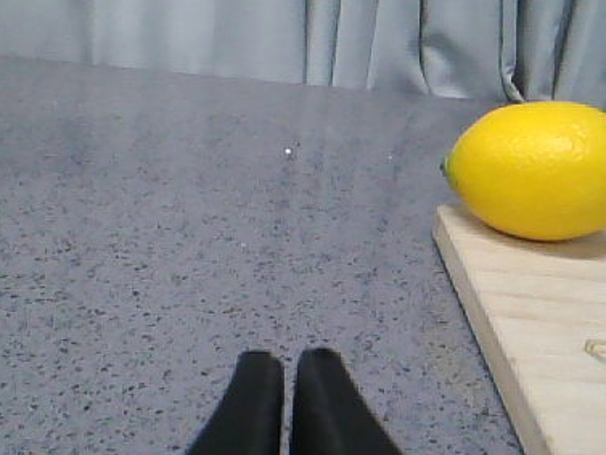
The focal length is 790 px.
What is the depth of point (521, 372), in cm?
27.8
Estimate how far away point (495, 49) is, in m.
0.717
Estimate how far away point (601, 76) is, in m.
0.738
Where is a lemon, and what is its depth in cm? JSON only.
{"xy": [545, 172], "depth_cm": 35.6}
